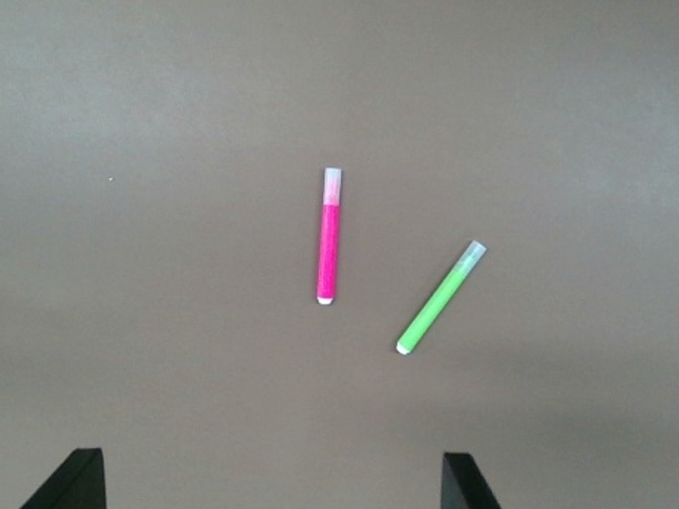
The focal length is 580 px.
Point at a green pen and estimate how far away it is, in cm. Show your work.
Pixel: (467, 261)
Edge pixels: (400, 352), (480, 244)
Size in pixels = √((480 − 400)² + (352 − 244)²) = 134 px
Physical size ≈ 13.3 cm
Distance from the camera = focal length × physical size ÷ size in pixels = 580 × 13.3 ÷ 134 = 57.6 cm
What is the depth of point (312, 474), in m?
0.598
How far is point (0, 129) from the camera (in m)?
0.562
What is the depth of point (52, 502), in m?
0.122
